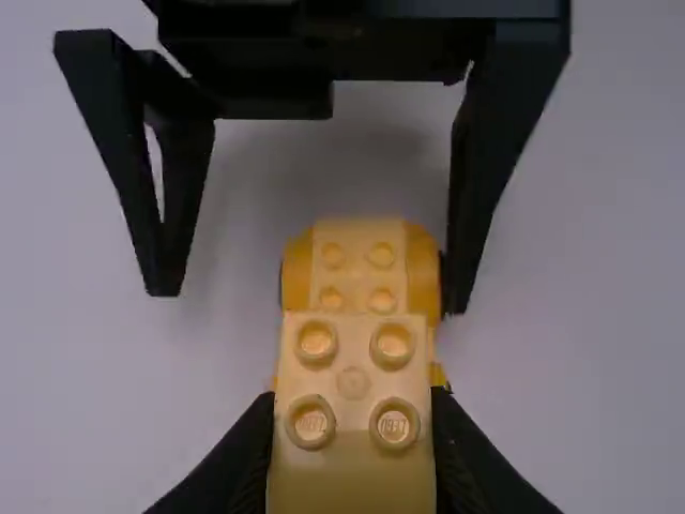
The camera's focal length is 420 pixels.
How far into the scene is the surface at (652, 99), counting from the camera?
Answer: 21.0 centimetres
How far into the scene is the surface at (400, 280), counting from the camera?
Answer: 13.4 centimetres
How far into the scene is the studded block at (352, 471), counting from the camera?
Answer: 7.8 centimetres
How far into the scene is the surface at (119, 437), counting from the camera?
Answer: 15.6 centimetres
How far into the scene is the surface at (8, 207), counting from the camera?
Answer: 20.5 centimetres
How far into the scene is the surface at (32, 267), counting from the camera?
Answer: 18.9 centimetres
